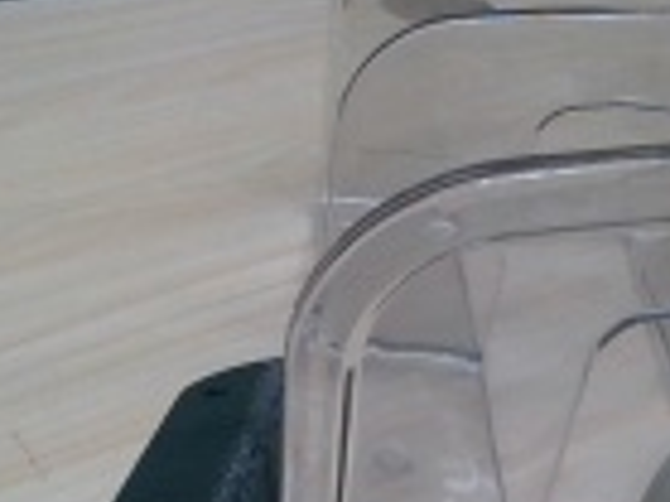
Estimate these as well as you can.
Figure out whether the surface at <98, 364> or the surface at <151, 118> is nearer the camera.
the surface at <98, 364>
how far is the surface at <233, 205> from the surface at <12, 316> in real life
0.085 m
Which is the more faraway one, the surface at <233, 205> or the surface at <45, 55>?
the surface at <45, 55>
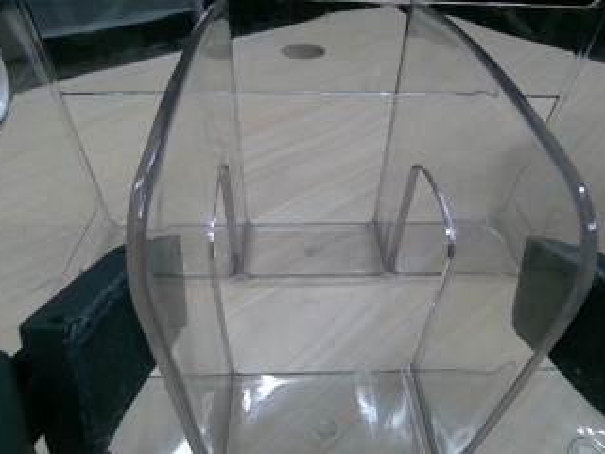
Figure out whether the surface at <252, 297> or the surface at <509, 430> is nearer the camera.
the surface at <509, 430>
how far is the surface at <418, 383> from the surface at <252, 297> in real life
0.090 m
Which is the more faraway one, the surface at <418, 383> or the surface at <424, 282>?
the surface at <424, 282>
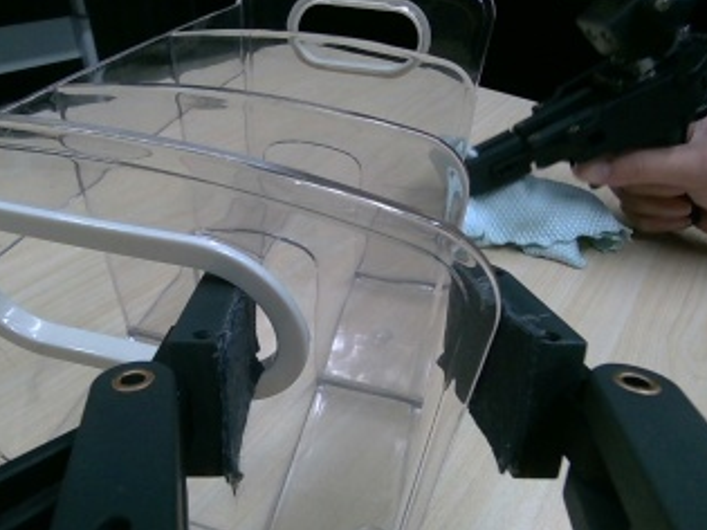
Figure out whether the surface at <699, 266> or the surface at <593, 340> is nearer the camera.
the surface at <593, 340>
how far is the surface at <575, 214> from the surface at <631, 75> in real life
0.084 m
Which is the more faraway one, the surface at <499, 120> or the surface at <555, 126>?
the surface at <499, 120>
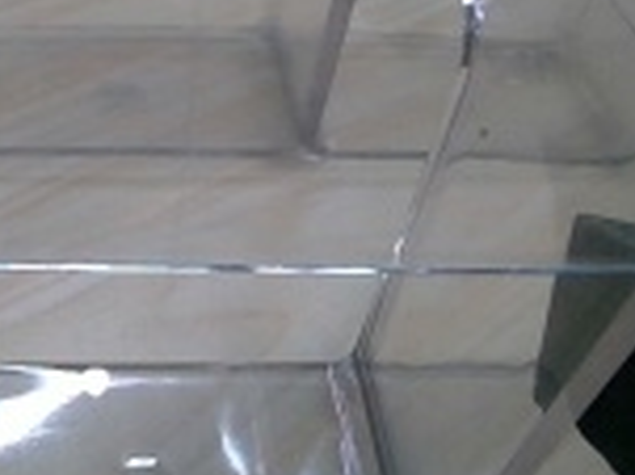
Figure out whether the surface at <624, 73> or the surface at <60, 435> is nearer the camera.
the surface at <624, 73>
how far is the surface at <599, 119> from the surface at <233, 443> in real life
0.103 m
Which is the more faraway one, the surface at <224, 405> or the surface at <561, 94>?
the surface at <224, 405>
